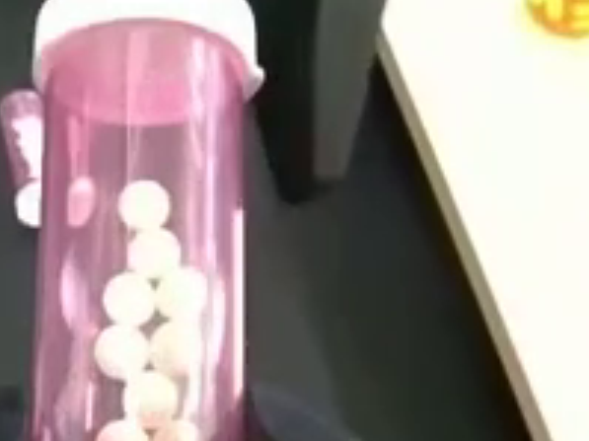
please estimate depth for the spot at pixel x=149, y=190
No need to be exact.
10 cm.
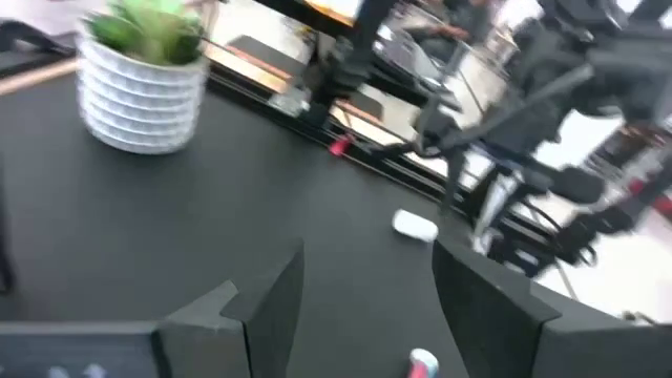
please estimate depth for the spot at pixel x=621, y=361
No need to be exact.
4 cm.
